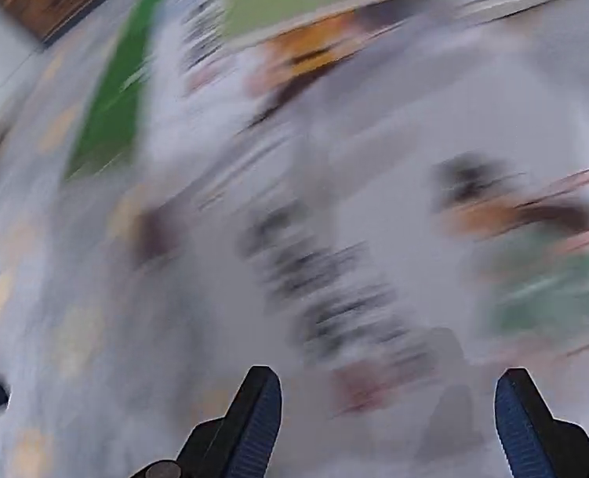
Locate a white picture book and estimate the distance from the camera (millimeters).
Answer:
[457,266], 152 millimeters

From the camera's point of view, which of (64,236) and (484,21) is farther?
(64,236)

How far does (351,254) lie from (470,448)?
7.9 centimetres

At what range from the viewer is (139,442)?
21.1 cm

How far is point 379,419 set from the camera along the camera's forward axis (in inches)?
5.89

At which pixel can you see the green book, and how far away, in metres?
(119,92), 0.324 metres

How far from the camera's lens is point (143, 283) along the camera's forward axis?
9.48 inches

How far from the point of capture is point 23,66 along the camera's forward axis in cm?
55.5

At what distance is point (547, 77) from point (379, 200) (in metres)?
0.082

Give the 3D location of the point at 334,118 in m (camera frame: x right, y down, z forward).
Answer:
(0.016, -0.050, 0.199)

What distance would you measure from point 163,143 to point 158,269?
0.071m

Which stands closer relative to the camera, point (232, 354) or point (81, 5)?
point (232, 354)

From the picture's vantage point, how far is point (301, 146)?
203 millimetres

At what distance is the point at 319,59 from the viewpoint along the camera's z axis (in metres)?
0.217

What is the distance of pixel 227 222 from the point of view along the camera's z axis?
0.695 ft

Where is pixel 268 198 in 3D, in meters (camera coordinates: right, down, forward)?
(-0.011, -0.017, 0.203)

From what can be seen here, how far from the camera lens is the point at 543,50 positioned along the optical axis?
6.55 inches

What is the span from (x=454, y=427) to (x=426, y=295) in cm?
4.5

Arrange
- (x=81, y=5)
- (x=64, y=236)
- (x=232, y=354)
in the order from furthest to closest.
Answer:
1. (x=81, y=5)
2. (x=64, y=236)
3. (x=232, y=354)
